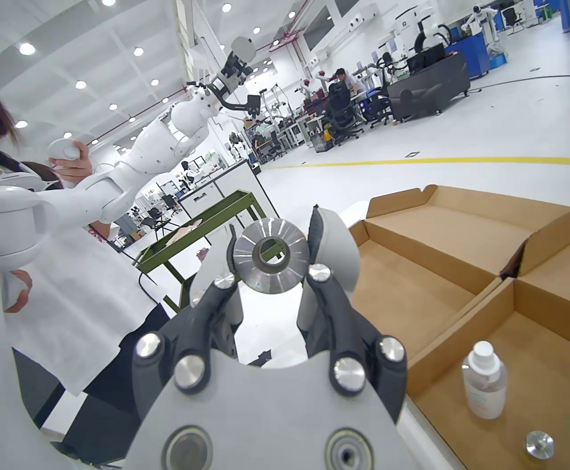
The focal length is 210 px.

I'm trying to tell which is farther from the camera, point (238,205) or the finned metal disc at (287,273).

Point (238,205)

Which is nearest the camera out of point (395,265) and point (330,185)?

Point (395,265)

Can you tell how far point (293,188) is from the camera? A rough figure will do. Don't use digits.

Three hundred forty-three centimetres

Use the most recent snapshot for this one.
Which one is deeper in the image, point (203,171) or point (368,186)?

Point (203,171)

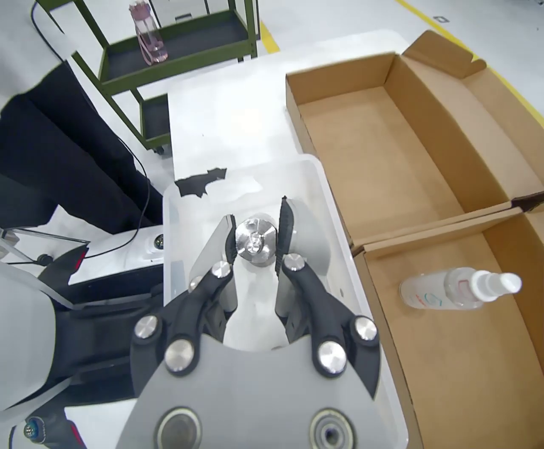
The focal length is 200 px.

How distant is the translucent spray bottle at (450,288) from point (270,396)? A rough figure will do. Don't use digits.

Twenty-one centimetres

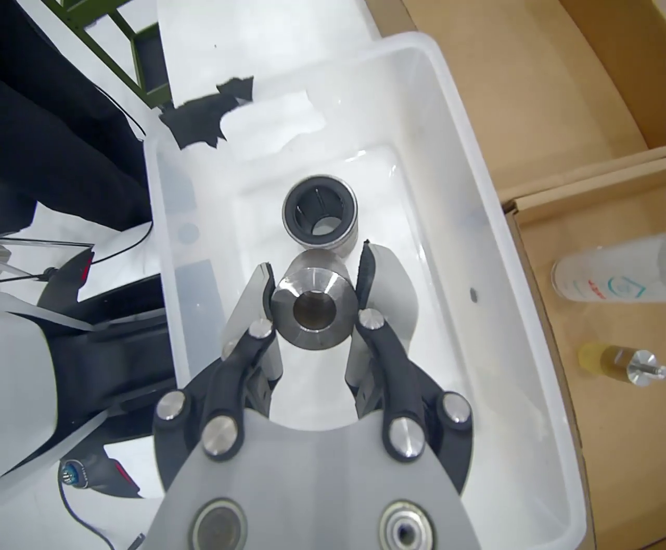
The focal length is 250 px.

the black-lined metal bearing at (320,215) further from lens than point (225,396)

Yes

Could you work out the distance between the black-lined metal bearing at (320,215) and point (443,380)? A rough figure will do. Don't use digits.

Seventeen centimetres

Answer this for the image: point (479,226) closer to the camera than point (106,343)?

Yes

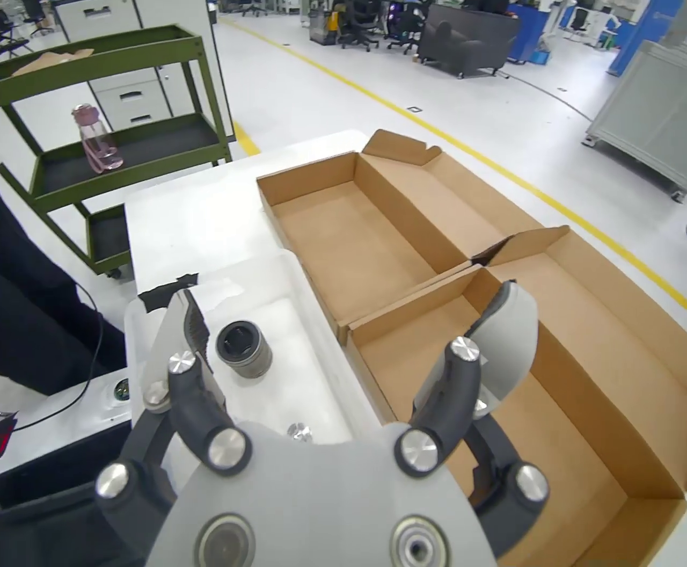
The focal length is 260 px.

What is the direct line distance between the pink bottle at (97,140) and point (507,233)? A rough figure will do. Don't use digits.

One hundred twenty-eight centimetres

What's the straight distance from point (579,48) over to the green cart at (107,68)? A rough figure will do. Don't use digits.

Six hundred nineteen centimetres

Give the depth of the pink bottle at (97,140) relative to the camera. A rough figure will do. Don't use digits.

Eighty-five centimetres

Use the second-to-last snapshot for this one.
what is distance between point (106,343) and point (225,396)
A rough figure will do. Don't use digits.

Sixty-six centimetres

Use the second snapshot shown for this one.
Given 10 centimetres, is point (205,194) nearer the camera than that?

No

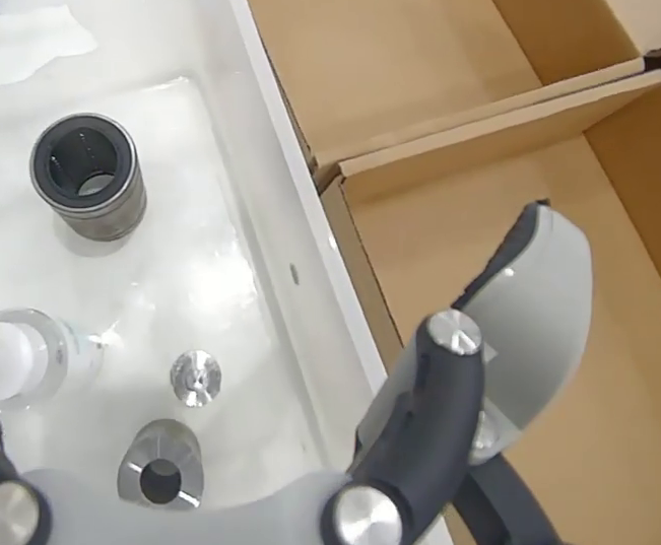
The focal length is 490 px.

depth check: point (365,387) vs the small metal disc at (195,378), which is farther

The small metal disc at (195,378)

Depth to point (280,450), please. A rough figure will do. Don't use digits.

Twenty-eight centimetres

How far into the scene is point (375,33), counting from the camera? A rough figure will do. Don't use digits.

Thirty-three centimetres

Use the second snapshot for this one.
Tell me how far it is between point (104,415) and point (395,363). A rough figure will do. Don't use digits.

Sixty-five centimetres

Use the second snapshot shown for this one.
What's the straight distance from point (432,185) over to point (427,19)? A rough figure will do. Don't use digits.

Two hundred twenty-one centimetres

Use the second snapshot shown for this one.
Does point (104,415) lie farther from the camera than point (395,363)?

Yes

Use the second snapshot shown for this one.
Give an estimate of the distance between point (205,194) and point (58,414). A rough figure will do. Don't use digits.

Sixty-nine centimetres

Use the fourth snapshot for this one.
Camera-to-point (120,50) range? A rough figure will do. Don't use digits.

Sixty-two centimetres

